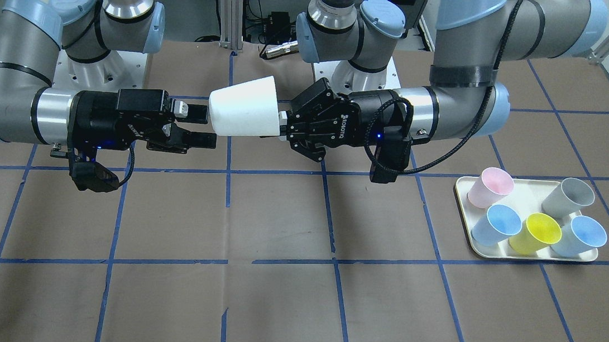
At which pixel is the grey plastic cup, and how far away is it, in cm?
(566, 199), 89.2 cm
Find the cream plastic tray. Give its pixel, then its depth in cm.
(469, 213), 93.8 cm
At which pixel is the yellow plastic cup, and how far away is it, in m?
(540, 230), 0.873 m
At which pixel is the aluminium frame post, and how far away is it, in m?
(230, 11), 1.092 m
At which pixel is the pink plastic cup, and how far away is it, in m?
(493, 183), 0.935 m
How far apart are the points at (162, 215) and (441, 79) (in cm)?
63.5
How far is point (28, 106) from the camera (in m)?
0.486
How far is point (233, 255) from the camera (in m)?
0.861
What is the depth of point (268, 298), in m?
0.816
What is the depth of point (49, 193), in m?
0.911
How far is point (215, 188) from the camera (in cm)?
94.2
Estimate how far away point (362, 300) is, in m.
0.825
